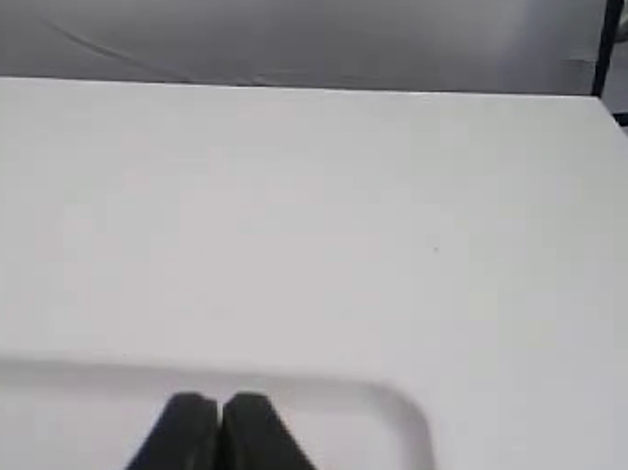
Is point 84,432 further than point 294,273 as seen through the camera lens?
No

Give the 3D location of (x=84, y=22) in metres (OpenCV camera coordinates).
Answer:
(-0.199, -0.185, 0.763)

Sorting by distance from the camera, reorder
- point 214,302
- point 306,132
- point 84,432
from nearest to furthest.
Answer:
point 84,432
point 214,302
point 306,132

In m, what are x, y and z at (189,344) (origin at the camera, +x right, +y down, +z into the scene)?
(-0.060, 0.053, 0.424)

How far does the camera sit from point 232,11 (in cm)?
76.5

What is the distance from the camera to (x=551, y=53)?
82.0 centimetres

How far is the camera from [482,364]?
43.5 centimetres

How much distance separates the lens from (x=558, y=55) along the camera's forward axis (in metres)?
0.823

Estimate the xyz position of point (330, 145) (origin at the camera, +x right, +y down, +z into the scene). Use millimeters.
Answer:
(11, -62, 628)

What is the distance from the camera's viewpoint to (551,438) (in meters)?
0.396

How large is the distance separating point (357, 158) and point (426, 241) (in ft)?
0.355

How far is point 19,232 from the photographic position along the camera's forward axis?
19.53 inches

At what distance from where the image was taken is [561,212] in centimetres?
57.4

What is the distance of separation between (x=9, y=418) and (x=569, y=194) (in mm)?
381

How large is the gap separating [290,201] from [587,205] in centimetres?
18.5

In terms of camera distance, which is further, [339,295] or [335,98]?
[335,98]

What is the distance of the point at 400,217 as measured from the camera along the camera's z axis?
0.550m

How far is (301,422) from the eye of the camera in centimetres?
38.5

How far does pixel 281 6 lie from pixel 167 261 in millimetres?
353

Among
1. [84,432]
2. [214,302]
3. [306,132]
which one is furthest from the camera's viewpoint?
[306,132]

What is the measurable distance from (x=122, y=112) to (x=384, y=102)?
202mm

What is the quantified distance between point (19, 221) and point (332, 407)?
227mm
